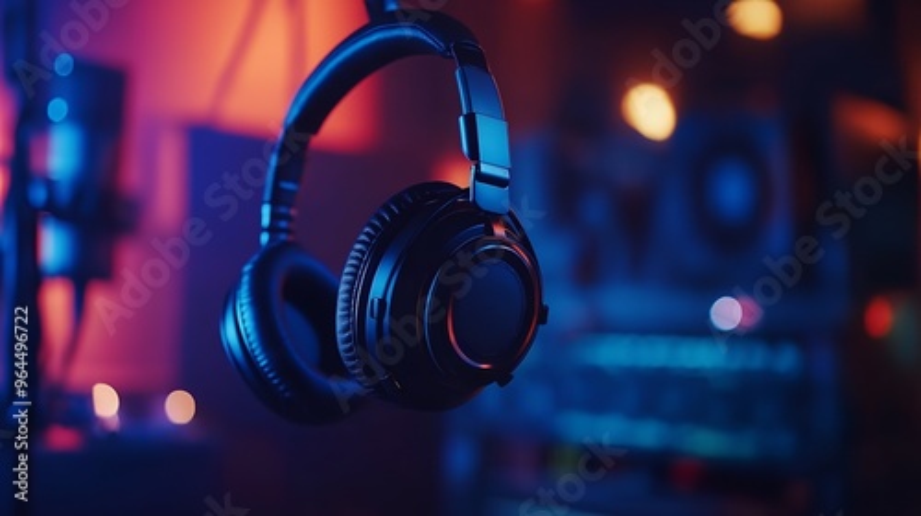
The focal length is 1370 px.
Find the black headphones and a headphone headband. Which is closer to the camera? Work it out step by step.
Black headphones: pixel (398, 266), depth ≈ 61.3 cm
Headphone headband: pixel (361, 67), depth ≈ 70.2 cm
Compare the depths: 61.3 < 70.2
Answer: black headphones
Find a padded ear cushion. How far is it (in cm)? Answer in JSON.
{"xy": [360, 260], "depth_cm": 62.2}
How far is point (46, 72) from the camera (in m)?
0.687
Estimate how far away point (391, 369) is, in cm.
61.5
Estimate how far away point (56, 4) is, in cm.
69.5
